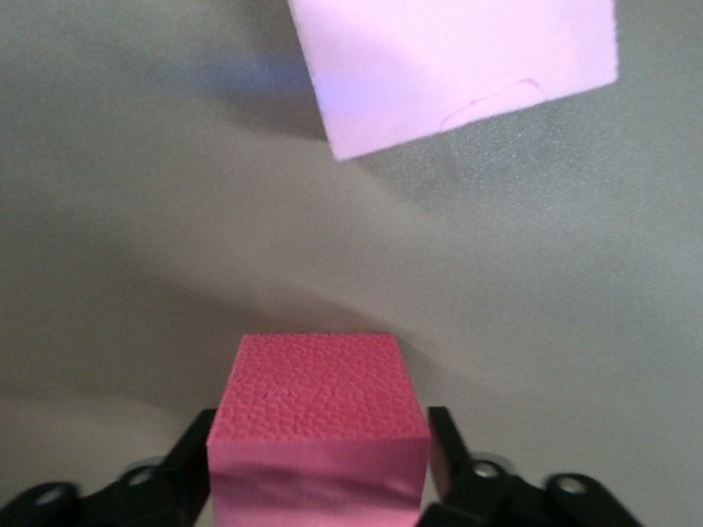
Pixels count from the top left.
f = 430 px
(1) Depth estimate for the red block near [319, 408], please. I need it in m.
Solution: 0.120 metres
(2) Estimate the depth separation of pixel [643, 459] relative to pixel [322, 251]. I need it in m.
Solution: 0.047 metres
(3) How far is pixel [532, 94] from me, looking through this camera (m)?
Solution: 0.088 metres
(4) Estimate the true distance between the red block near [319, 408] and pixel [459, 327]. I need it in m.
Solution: 0.074 metres
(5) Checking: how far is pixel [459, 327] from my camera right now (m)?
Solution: 0.170 metres
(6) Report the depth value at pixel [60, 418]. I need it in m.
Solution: 0.168 metres
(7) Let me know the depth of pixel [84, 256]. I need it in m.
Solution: 0.148 metres
